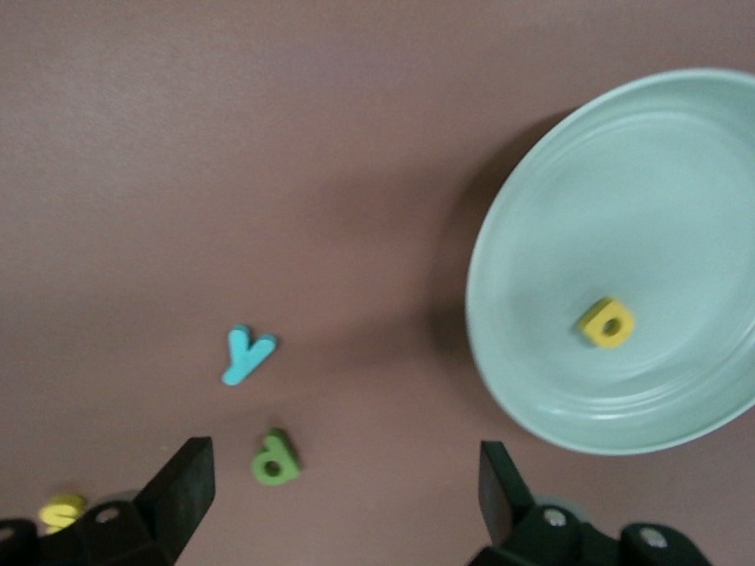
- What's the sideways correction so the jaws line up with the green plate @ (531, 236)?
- Estimate: 8.9 centimeters right.
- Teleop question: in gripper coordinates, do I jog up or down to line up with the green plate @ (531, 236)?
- You'd move up.
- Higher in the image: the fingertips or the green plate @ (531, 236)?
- In the image, the green plate @ (531, 236) appears higher than the fingertips.
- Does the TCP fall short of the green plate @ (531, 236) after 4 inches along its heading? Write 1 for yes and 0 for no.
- 0
